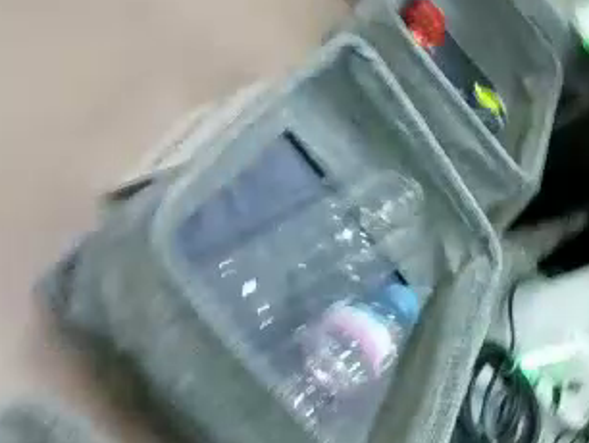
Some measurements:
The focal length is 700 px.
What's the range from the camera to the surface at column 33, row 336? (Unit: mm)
Approx. 361 millimetres.
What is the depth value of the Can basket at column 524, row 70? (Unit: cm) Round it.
Approx. 83 centimetres.
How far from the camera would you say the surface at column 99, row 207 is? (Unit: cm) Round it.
Approx. 42 centimetres.
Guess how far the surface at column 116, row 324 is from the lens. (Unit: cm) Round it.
Approx. 34 centimetres.
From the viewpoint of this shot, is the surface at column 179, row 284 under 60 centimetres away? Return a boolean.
True
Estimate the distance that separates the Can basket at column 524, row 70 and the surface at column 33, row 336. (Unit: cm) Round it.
Approx. 69 centimetres.
